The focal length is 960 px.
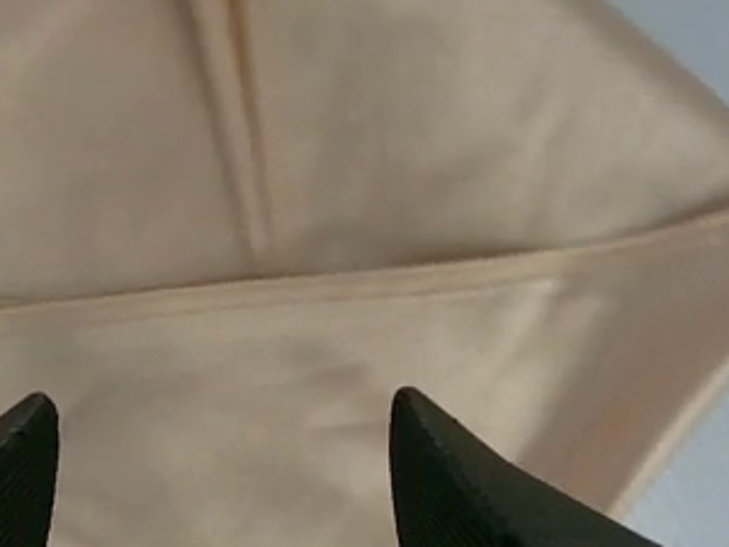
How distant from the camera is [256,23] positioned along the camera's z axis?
0.234m

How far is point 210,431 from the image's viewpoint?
0.768 feet

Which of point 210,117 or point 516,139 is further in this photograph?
point 516,139

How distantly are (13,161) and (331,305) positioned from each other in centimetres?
8.6

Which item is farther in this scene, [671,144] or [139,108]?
[671,144]

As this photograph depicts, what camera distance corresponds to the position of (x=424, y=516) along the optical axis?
127 millimetres

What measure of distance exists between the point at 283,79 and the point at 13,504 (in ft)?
0.484

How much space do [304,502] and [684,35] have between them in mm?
159

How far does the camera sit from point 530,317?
255mm

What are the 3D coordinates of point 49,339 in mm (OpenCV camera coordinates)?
(-77, 16, 225)

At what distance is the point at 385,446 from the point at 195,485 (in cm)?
4.9

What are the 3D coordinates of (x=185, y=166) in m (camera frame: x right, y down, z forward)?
(-0.044, -0.026, 0.233)

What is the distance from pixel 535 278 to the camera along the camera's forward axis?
25.5cm

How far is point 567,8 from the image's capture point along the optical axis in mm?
259

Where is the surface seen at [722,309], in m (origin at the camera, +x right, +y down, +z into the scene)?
(0.093, 0.010, 0.265)

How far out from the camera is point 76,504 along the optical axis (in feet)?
0.743

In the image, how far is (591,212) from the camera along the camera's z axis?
0.855ft

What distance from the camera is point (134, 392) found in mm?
230

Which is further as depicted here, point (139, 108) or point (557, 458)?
point (557, 458)

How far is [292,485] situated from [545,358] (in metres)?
0.074

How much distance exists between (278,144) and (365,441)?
78mm
